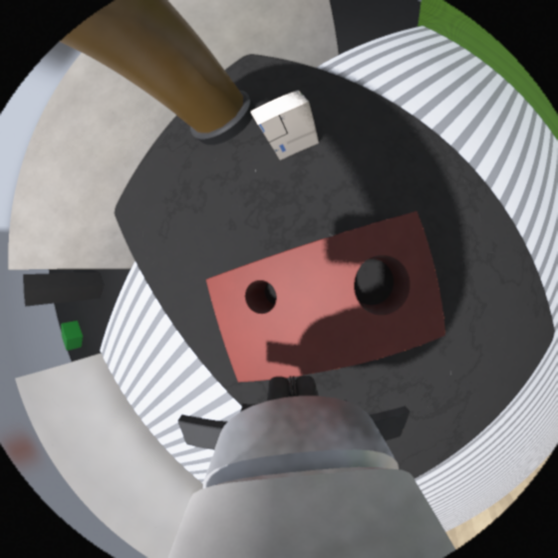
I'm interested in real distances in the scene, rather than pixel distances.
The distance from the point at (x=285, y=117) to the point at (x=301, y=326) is 0.166 m.
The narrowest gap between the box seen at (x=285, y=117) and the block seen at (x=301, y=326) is 0.103 m.
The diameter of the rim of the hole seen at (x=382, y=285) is 0.042 m.
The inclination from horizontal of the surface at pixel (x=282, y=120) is 90 deg.
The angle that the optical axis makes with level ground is 73 deg.
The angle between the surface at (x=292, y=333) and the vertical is 90 deg.
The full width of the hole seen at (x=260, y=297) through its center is 0.026 m.
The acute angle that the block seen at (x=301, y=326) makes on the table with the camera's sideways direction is 17 deg.
